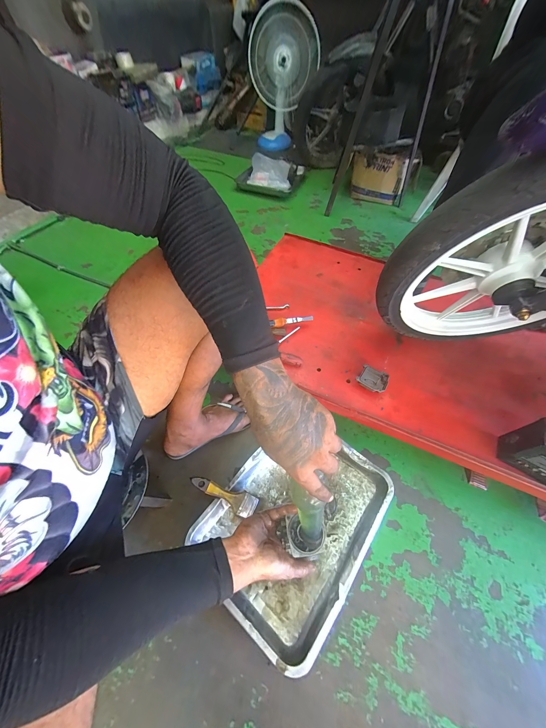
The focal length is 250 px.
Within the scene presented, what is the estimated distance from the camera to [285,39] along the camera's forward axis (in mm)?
1656

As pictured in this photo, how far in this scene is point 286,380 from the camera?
10.59 inches

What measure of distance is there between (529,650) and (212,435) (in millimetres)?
732

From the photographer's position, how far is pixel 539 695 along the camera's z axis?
43.3cm

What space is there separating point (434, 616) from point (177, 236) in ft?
2.546

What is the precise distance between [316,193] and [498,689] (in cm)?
188.9

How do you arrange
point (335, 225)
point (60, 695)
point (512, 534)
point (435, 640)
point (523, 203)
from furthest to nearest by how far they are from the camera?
point (335, 225) > point (512, 534) > point (435, 640) > point (523, 203) > point (60, 695)

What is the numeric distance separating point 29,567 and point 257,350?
0.302 m

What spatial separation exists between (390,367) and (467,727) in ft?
2.057

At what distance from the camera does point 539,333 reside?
0.704 metres

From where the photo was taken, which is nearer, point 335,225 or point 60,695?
point 60,695

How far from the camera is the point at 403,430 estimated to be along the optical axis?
1.749 feet

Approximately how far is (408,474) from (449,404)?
202 millimetres

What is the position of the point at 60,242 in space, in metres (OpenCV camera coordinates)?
(-0.945, -0.540, 1.107)

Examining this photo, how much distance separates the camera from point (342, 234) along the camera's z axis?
1215mm

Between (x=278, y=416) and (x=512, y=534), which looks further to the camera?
(x=512, y=534)

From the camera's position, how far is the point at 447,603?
1.618 feet

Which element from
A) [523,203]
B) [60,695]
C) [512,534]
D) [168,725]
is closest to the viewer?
[60,695]

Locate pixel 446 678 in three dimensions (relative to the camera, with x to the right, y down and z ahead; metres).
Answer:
(0.307, 0.554, 0.438)

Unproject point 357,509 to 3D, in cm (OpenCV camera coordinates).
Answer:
(19.3, 33.3, 56.9)

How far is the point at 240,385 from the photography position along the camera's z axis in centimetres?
26.4

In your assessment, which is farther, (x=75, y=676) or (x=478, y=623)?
(x=478, y=623)

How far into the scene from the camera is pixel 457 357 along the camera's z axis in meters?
0.641
